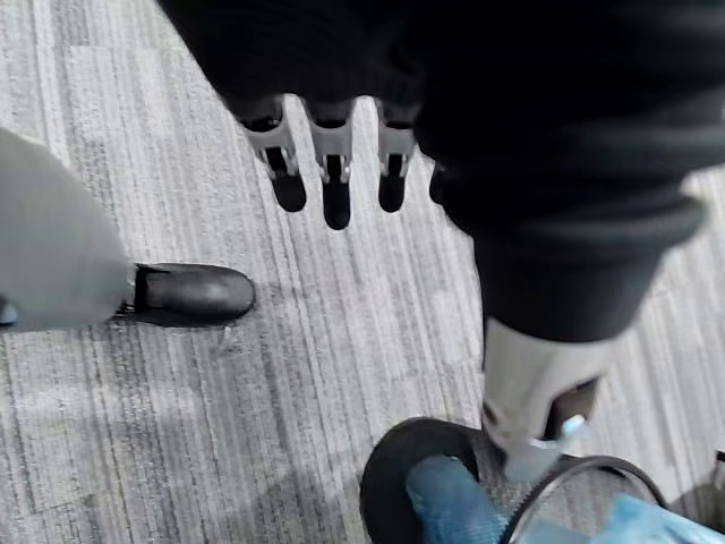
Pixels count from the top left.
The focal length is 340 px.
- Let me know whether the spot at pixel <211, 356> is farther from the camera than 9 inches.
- yes
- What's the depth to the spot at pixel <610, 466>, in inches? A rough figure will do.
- about 10 inches
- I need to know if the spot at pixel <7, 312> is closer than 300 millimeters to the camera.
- yes
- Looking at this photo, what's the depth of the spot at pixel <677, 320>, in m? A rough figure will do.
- about 0.71 meters
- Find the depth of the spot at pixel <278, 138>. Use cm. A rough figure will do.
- about 13 centimeters
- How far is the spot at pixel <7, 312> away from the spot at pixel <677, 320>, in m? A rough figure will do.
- about 0.97 meters
